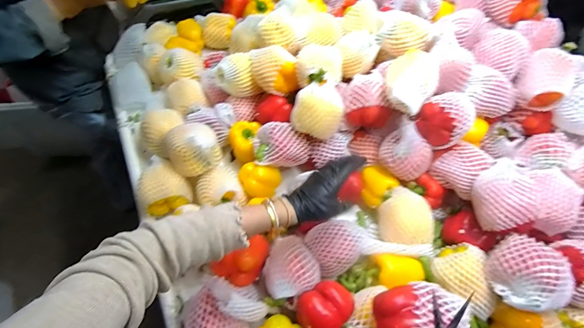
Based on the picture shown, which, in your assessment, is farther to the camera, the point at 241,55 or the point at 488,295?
the point at 241,55

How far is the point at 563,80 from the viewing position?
53.8cm

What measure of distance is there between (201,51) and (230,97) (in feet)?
0.838

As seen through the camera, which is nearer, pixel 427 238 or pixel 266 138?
pixel 427 238

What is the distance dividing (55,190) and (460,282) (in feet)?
5.610

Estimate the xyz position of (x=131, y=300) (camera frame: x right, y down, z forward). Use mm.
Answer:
(-157, 133, 297)

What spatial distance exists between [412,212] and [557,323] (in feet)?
0.884

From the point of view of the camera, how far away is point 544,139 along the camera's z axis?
1.932 feet

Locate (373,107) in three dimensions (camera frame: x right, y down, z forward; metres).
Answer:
(0.163, -0.113, 0.610)

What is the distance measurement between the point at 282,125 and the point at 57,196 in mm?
1403

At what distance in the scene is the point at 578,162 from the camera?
0.540m

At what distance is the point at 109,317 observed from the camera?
0.274 metres

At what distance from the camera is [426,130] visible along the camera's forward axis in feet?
1.922

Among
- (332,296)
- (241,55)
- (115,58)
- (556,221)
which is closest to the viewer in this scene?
(332,296)

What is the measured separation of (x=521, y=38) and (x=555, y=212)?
346mm

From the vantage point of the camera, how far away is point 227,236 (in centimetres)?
39.6

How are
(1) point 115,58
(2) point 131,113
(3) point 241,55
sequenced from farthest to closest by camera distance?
(1) point 115,58 > (2) point 131,113 > (3) point 241,55

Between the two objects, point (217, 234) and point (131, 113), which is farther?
point (131, 113)

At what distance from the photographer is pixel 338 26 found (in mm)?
720

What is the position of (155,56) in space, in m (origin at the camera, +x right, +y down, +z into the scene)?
(-0.345, -0.271, 0.767)

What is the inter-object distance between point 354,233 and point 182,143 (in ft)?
1.168

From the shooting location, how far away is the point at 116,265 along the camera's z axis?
313 mm

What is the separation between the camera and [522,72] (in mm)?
598
